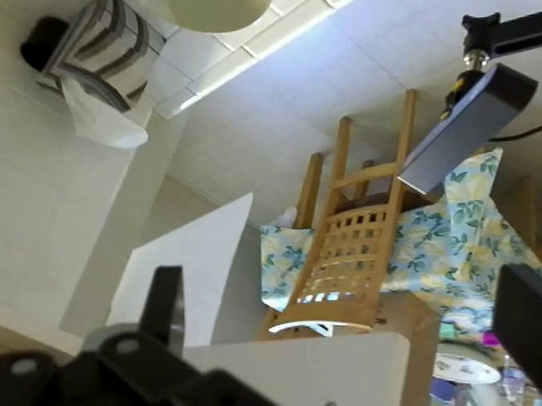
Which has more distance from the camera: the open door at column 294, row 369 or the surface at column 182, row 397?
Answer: the open door at column 294, row 369
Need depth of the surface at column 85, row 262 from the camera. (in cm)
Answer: 89.7 centimetres
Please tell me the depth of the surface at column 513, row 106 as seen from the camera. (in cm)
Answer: 43.2 centimetres
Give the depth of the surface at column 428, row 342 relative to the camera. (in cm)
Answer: 207.3 centimetres
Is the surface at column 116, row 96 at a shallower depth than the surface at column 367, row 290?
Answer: yes
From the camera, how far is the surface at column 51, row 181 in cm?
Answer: 89.0 centimetres
